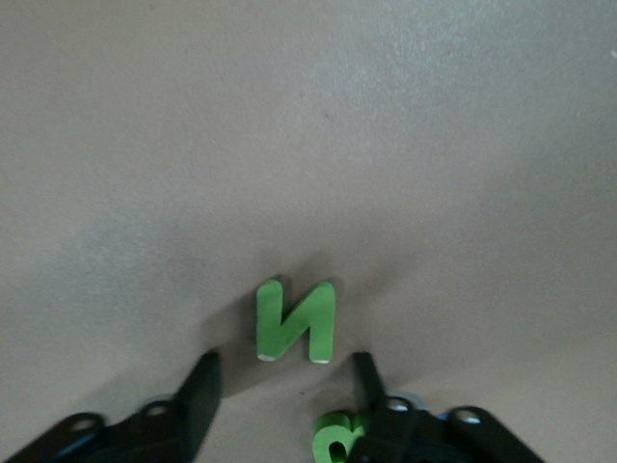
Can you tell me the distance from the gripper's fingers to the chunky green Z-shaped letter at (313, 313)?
3.7cm

